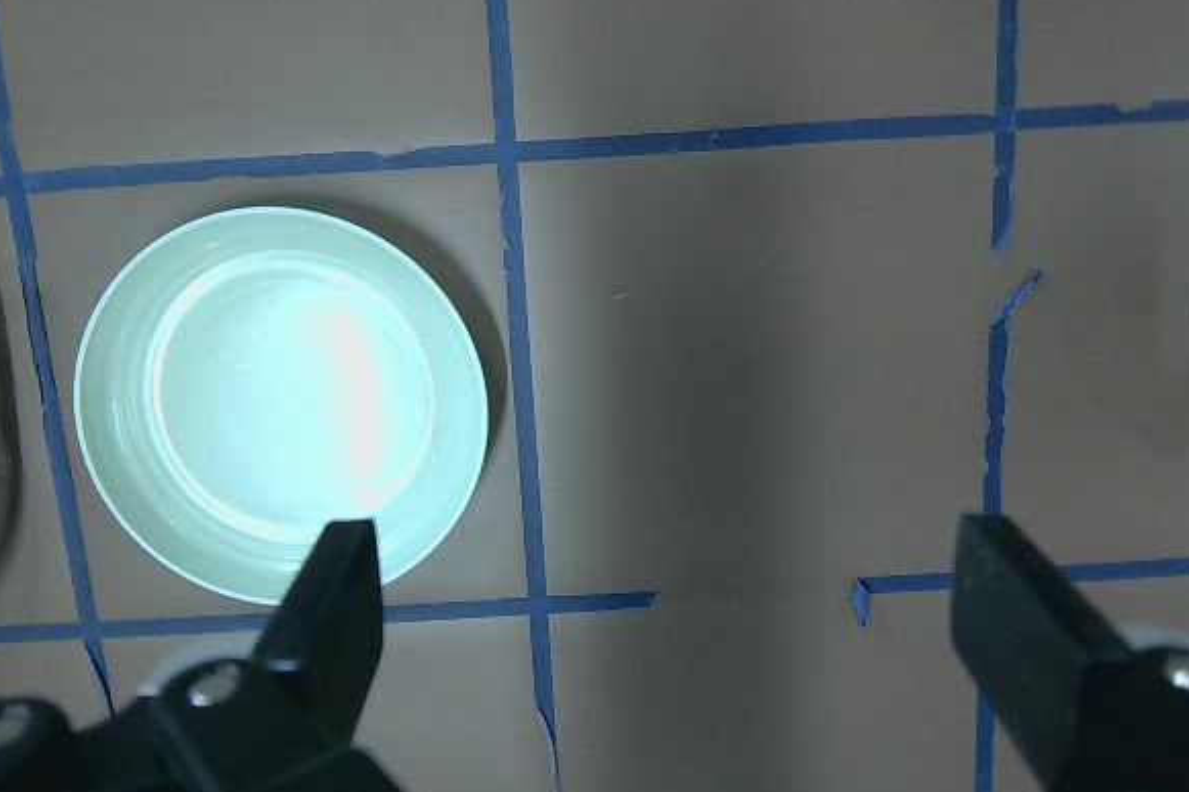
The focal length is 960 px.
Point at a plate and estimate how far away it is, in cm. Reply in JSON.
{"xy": [281, 377], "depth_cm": 47.7}
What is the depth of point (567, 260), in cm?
47.0
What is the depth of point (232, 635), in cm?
51.1
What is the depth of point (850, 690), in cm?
52.0
